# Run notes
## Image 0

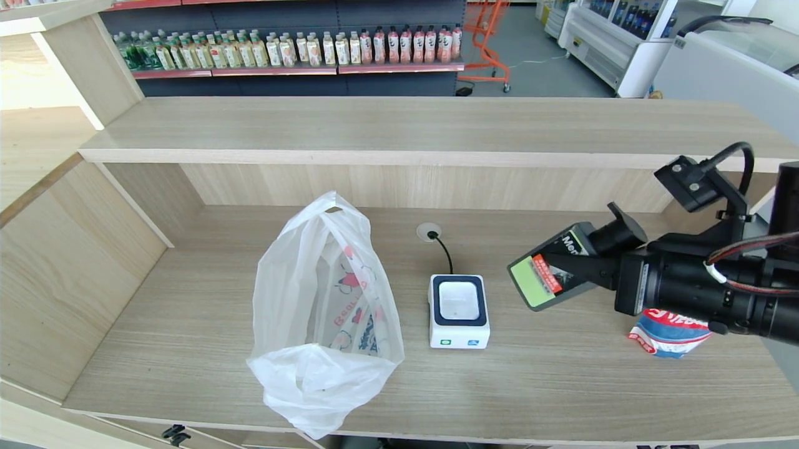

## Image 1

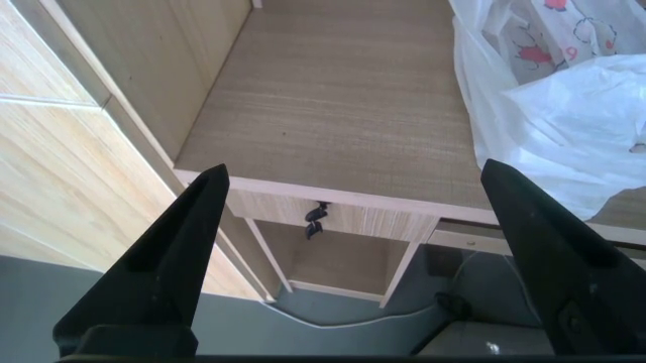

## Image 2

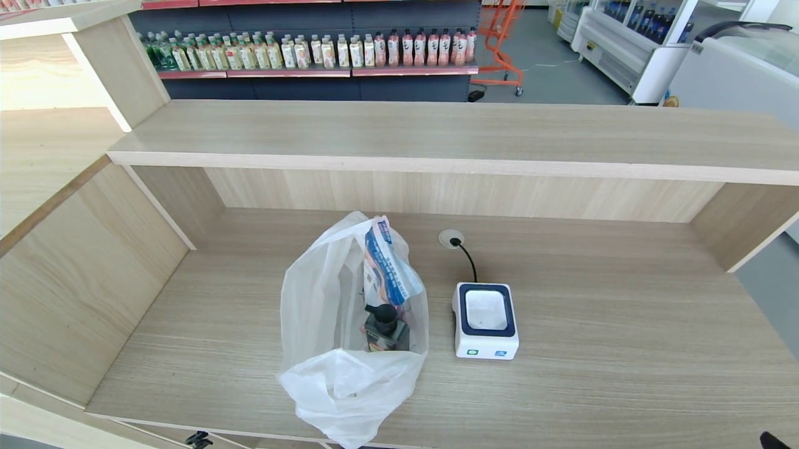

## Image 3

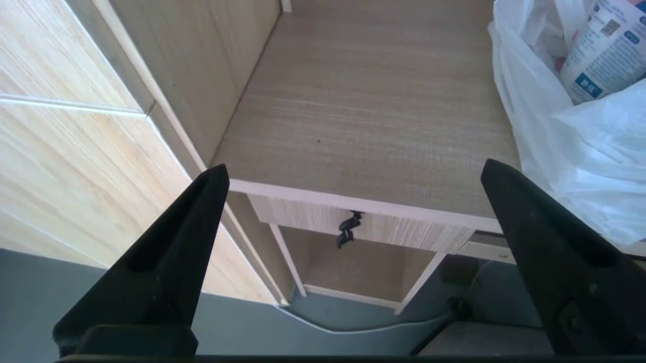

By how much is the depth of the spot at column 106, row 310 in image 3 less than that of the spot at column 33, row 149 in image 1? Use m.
0.234 meters

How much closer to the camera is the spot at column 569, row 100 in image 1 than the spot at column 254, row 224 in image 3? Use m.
0.245 meters

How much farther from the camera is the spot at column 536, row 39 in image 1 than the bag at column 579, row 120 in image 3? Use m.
0.158 meters

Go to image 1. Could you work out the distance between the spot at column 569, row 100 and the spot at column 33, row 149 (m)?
0.451 meters

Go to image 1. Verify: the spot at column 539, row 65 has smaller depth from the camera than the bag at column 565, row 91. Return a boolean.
False

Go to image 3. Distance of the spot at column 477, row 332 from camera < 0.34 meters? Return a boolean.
False

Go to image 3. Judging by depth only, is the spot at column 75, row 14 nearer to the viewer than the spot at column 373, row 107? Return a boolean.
True

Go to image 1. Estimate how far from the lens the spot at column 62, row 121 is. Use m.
0.261 meters

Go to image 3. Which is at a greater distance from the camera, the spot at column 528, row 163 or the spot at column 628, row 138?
The spot at column 528, row 163

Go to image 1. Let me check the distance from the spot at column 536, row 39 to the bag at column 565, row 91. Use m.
0.226 meters

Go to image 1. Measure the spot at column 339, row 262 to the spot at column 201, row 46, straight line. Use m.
0.570 meters

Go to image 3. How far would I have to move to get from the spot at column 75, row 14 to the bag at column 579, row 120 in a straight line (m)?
0.328 meters

